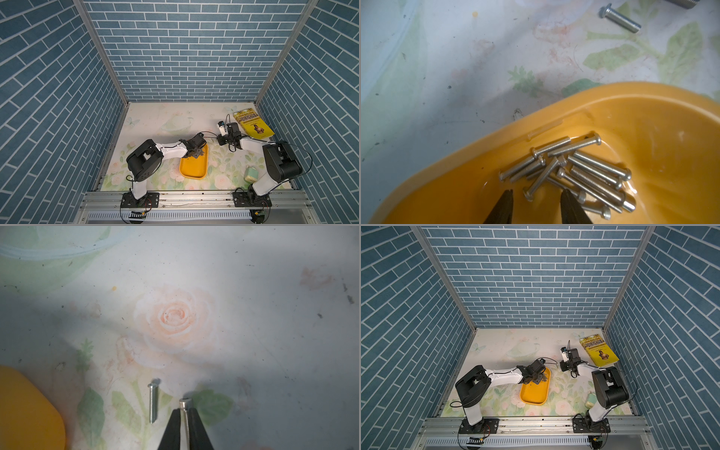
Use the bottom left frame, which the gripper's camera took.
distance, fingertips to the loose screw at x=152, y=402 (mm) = 42
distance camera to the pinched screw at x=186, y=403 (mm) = 119
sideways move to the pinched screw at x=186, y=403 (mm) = 4 right
